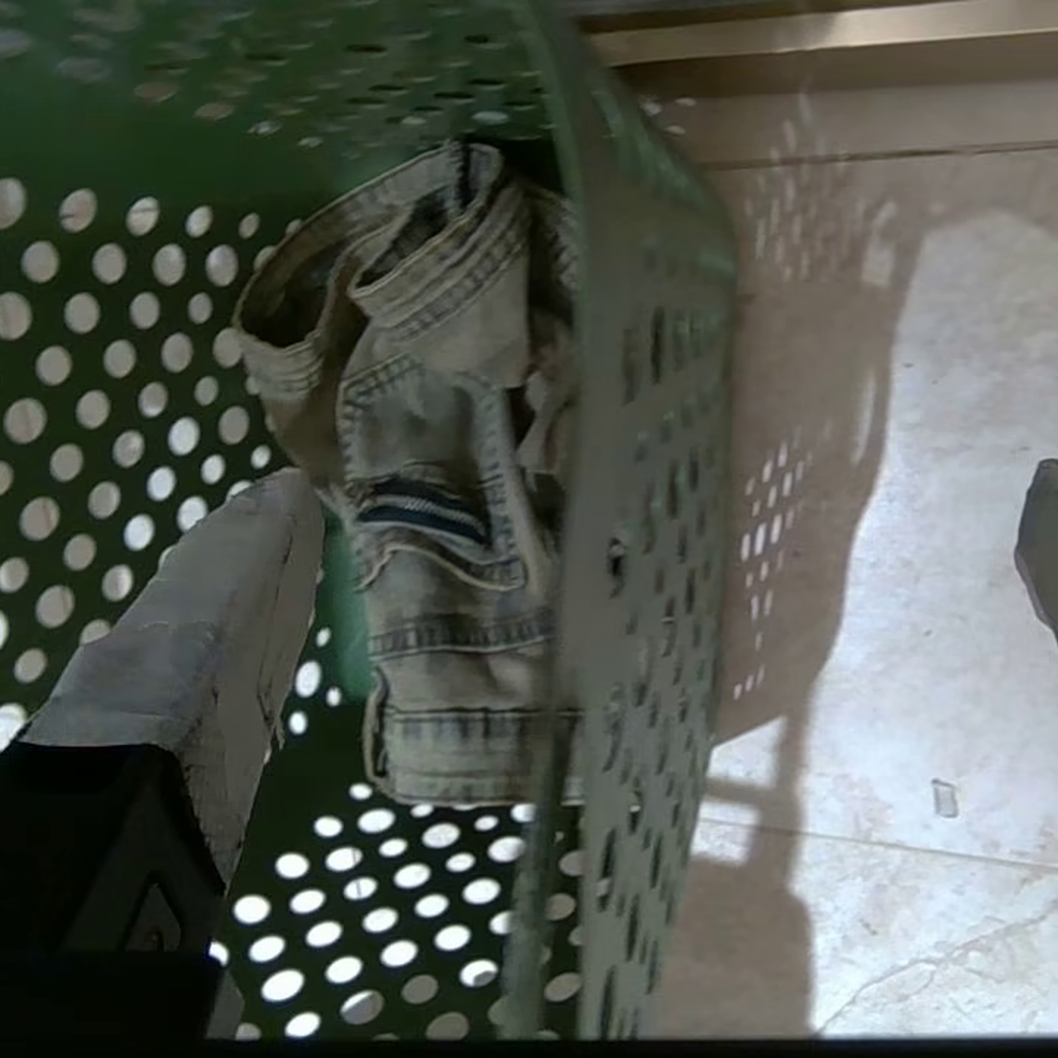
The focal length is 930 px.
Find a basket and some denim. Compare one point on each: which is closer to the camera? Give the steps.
Basket: at (12, 171), depth ≈ 32.7 cm
Denim: at (404, 306), depth ≈ 37.4 cm
Depths: 32.7 < 37.4
Closer to the camera: basket
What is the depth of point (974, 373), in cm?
40.8
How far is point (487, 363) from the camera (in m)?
0.388
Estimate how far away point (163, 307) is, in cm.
41.4
